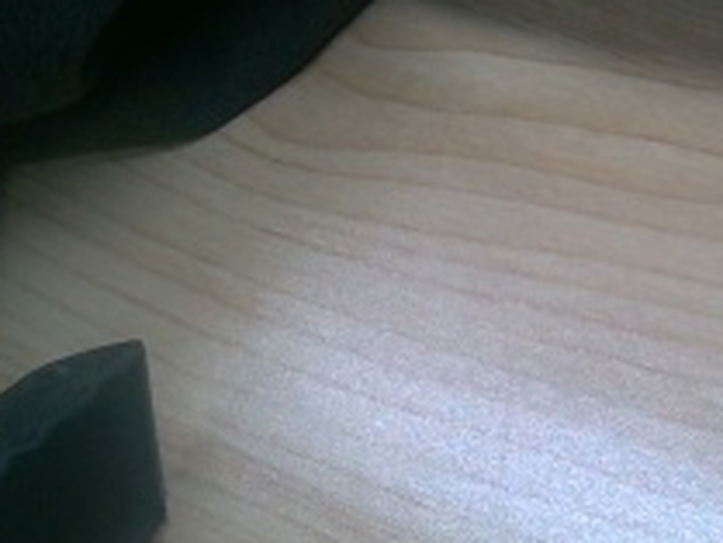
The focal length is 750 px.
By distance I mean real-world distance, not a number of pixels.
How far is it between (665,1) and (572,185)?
4.6 centimetres

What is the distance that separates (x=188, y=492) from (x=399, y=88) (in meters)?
0.074

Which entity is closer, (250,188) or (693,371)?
(693,371)

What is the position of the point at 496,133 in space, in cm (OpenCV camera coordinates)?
(2.3, -2.3, 12.5)

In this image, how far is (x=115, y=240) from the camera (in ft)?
0.404

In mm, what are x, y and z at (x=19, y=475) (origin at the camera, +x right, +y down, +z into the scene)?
(-28, 17, 65)

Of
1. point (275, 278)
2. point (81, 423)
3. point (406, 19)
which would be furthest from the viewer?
point (406, 19)

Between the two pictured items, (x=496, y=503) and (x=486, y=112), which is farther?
(x=486, y=112)

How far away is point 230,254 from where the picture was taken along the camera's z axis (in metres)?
0.120

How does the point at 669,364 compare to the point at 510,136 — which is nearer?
the point at 669,364

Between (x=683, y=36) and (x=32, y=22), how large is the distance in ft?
0.337

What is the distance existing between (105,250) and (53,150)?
0.074 feet

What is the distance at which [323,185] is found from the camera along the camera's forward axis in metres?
0.124

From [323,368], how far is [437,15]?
0.071 metres

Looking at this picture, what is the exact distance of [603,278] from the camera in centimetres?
10.9

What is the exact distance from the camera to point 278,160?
0.418ft

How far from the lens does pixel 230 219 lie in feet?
0.402

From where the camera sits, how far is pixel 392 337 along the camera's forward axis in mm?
109

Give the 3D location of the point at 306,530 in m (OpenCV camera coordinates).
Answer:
(-0.007, 0.034, 0.097)

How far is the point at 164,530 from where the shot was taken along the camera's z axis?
3.93 inches

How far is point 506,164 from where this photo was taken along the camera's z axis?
0.122 m

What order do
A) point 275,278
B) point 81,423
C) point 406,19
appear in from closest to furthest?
1. point 81,423
2. point 275,278
3. point 406,19
